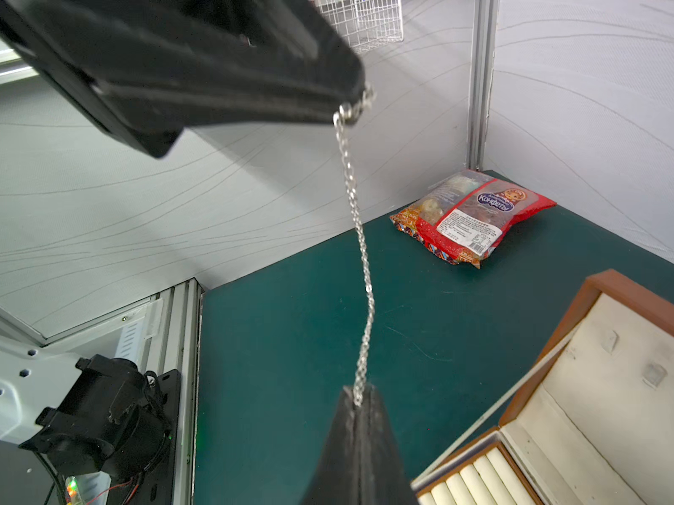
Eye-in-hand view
Question: I need to know which of the spot at pixel (x=56, y=193) and the spot at pixel (x=153, y=50) is farther from the camera.
Answer: The spot at pixel (x=56, y=193).

Question: How much distance separates the camera from the spot at pixel (x=256, y=111)?
Answer: Around 7.9 cm.

Question: i need the depth for the spot at pixel (x=450, y=470)
Answer: Around 25.5 cm.

Question: Could you check if the spot at pixel (x=576, y=190) is closer to the camera than 38 cm? Answer yes or no.
Answer: No.

